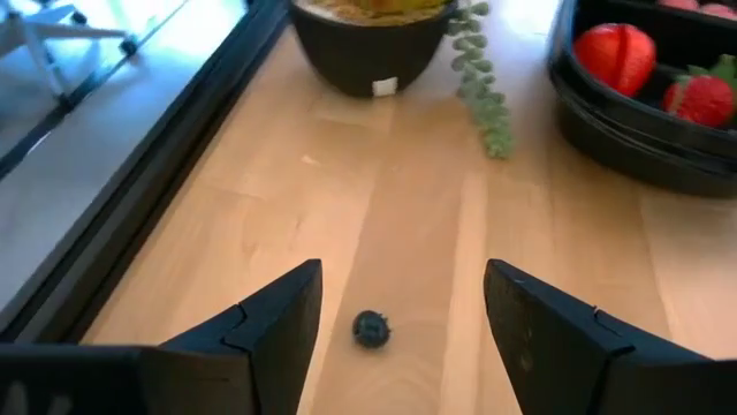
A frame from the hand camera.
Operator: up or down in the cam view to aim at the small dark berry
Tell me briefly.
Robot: Go down.
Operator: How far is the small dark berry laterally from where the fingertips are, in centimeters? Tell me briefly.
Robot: About 1.1 cm to the left.
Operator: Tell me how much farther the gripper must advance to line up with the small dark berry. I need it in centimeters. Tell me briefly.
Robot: That'd be 2.8 cm.
